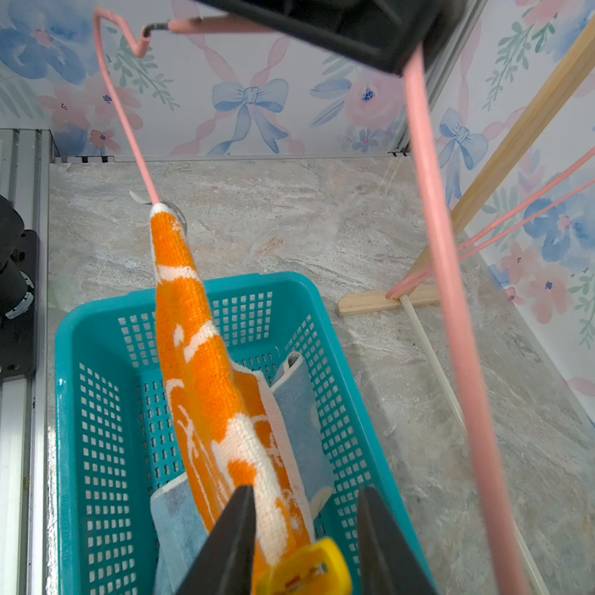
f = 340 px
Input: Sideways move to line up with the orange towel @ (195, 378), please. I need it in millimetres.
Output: left by 54 millimetres
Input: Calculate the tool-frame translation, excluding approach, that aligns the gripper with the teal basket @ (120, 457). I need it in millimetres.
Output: left by 199 millimetres, down by 194 millimetres
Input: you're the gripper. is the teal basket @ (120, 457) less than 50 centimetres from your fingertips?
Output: yes
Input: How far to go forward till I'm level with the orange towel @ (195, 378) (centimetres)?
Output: 5.9 centimetres
